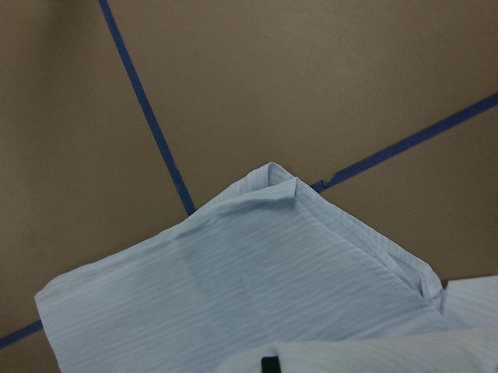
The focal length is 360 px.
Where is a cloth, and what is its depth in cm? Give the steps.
Location: (270, 264)
Endpoints: (37, 302), (391, 241)
Size in the image = √((391 - 37)² + (302 - 241)²) = 359 px
Real size ≈ 33.8 cm
Distance = focal length · real size / size in the image = 360 · 33.8 / 359 = 33.9 cm
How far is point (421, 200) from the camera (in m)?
0.29
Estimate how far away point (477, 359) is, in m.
0.25
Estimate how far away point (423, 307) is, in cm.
28.0
